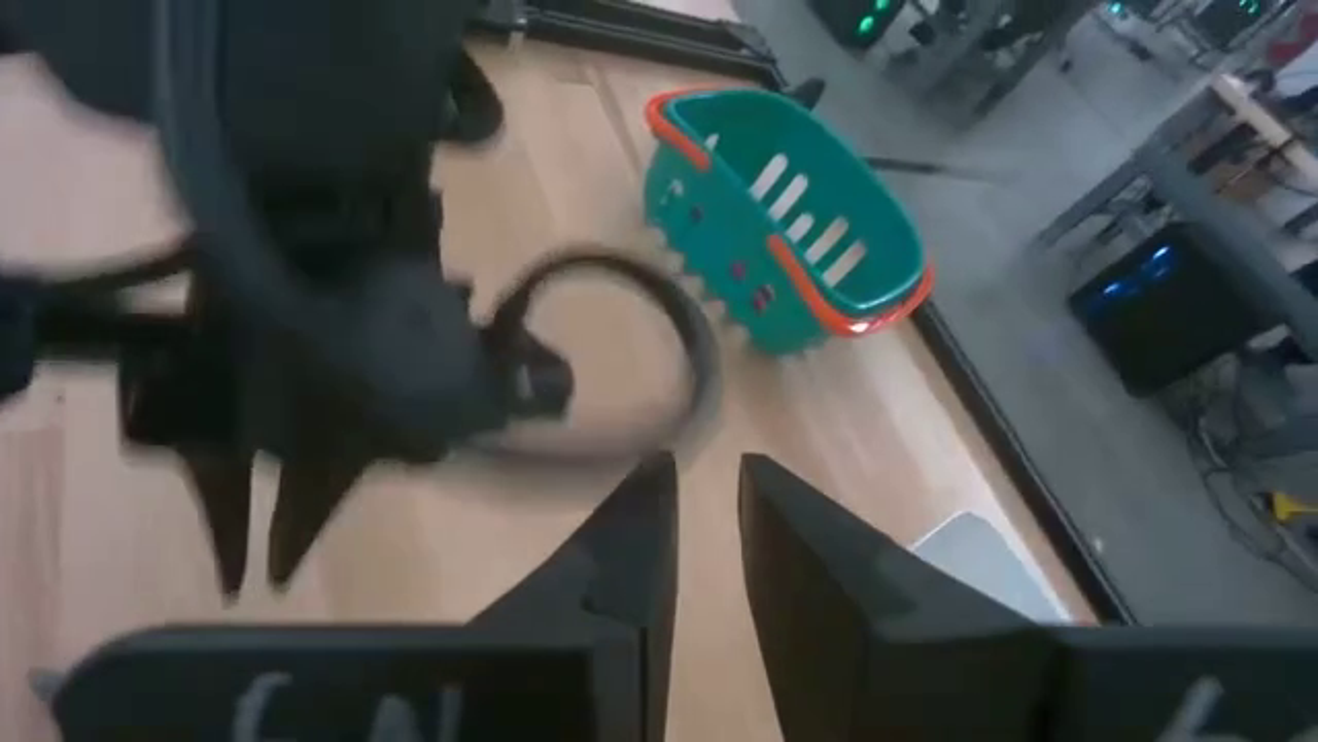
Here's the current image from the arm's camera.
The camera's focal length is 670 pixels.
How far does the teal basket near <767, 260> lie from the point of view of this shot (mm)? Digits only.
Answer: 462
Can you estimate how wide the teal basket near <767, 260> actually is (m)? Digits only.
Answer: 0.227
